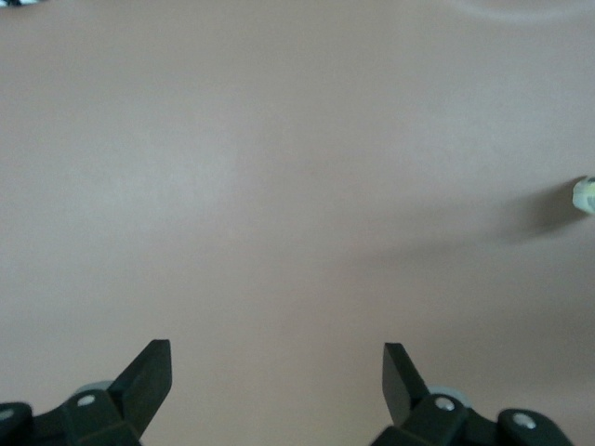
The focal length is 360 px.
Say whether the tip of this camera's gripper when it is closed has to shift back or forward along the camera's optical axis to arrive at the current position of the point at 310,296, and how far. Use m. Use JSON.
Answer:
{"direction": "forward", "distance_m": 0.490}

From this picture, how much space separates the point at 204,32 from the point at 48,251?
18.53 inches

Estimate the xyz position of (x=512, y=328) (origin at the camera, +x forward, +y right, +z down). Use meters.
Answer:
(0.667, 0.396, 0.190)

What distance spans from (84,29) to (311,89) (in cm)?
39.6

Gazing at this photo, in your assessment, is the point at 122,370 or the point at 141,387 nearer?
the point at 141,387

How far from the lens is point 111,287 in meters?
0.645

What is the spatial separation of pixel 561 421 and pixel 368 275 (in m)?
0.475

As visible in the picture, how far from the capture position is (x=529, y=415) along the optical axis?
0.095 metres

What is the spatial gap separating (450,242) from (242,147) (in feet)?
1.341

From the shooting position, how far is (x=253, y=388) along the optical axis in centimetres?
66.9

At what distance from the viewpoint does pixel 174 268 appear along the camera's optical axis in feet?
2.111

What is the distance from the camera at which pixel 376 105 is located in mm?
623

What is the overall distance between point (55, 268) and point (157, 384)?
632mm

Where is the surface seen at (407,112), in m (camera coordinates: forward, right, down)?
(0.625, 0.187, -0.199)

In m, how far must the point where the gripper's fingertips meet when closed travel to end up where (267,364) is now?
0.539

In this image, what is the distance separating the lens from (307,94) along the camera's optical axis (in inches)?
24.36

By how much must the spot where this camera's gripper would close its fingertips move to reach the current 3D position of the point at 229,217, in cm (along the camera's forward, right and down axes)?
(47.2, -11.5, -7.8)

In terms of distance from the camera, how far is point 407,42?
0.614m

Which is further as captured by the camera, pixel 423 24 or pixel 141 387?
pixel 423 24

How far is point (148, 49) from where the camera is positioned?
606mm

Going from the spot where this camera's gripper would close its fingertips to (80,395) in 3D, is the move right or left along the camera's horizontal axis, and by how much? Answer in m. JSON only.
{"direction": "left", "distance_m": 0.055}

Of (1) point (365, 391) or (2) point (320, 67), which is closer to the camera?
(2) point (320, 67)

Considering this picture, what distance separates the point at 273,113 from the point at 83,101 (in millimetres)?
327

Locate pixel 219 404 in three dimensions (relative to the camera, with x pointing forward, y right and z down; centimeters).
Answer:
(67.1, -15.1, 33.3)

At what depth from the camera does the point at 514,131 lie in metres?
0.632
